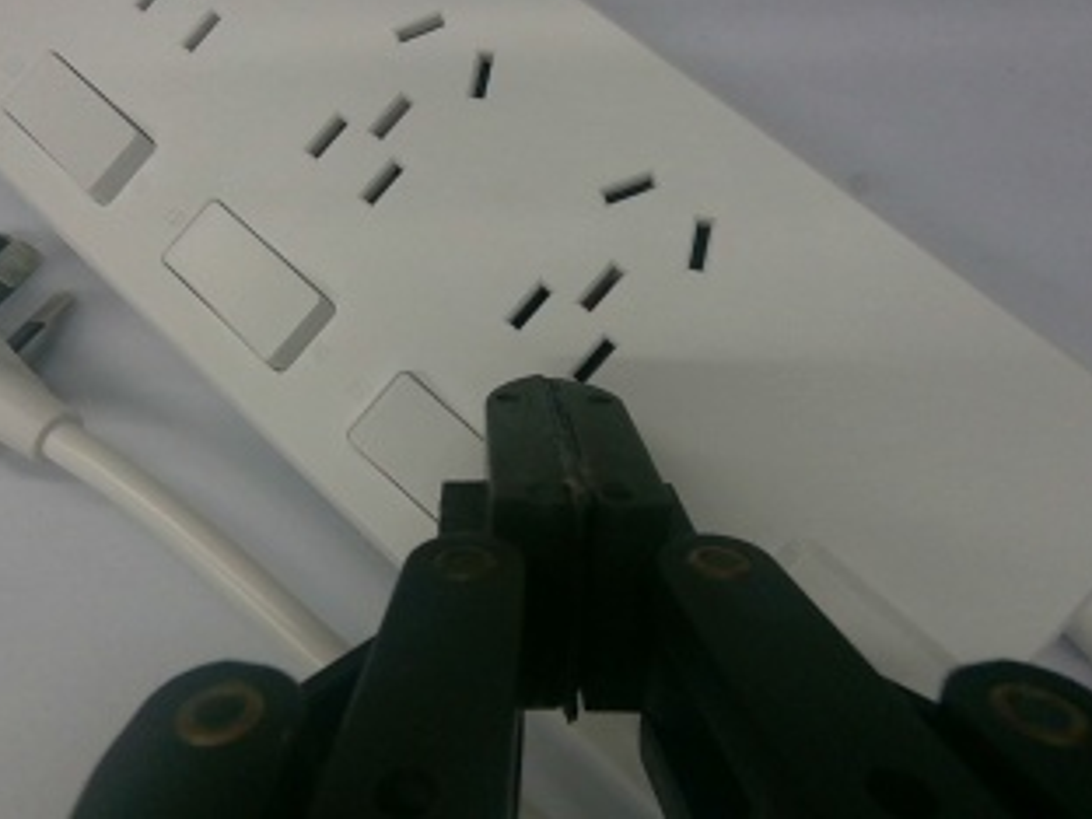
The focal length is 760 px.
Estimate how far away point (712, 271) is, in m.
0.11
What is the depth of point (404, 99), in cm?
12.2
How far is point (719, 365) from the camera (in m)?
0.11
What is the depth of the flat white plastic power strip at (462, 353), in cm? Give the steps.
True span: about 8.4 cm
Endpoints: (345, 513), (673, 67)
Span in pixels = sqrt((673 - 345)^2 + (513 - 67)^2) = 554 px
Depth = focal length * true span / span in pixels = 760 * 8.4 / 554 = 11.5 cm
